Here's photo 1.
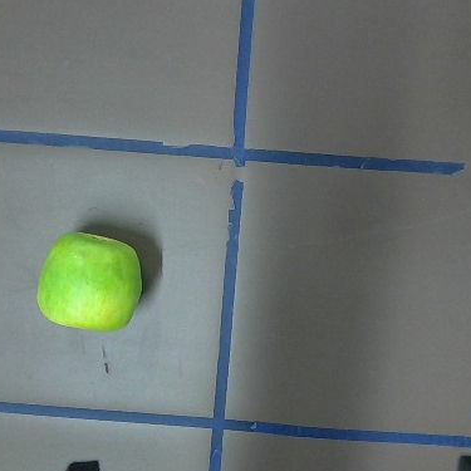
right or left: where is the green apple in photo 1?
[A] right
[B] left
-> B
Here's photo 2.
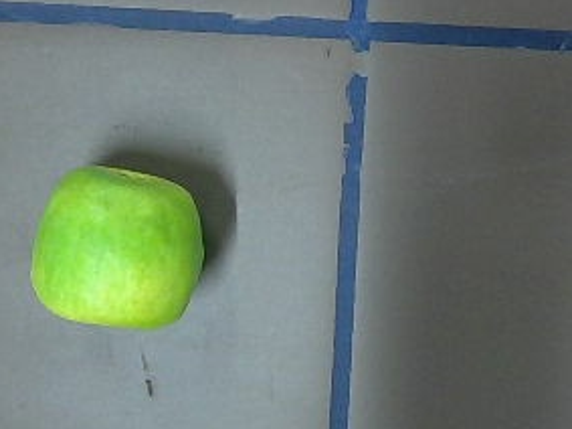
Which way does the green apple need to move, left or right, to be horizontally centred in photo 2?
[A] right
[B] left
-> A
